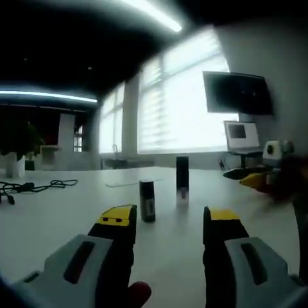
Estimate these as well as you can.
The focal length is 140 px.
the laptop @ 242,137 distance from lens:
93 cm
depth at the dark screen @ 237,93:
85 cm
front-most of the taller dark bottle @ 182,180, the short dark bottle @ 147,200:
The short dark bottle
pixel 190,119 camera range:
160 cm
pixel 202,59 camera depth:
137 cm
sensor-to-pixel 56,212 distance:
24 cm
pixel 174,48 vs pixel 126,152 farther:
Pixel 126,152
